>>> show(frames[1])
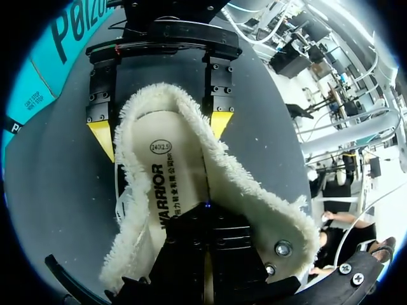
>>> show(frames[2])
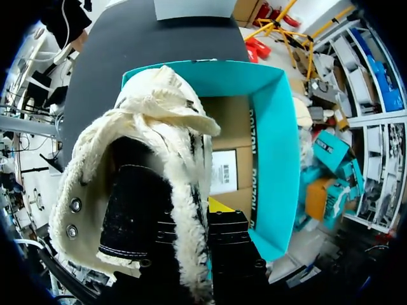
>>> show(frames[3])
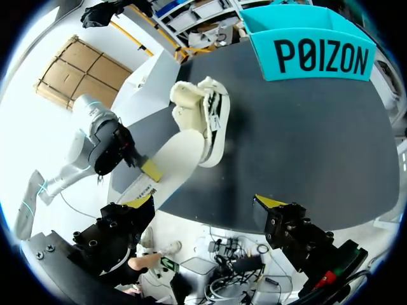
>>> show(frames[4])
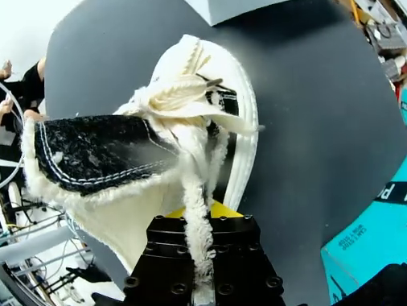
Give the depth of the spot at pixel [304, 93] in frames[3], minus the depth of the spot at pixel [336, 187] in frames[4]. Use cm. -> 6.3 centimeters.
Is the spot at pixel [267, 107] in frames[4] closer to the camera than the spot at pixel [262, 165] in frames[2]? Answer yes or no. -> Yes.
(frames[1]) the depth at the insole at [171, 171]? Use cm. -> 10.6 centimeters.
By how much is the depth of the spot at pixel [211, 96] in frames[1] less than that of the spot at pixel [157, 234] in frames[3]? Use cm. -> 112.4 centimeters.
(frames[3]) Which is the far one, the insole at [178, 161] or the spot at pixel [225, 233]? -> The spot at pixel [225, 233].
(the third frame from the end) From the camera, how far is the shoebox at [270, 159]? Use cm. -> 27.1 centimeters.
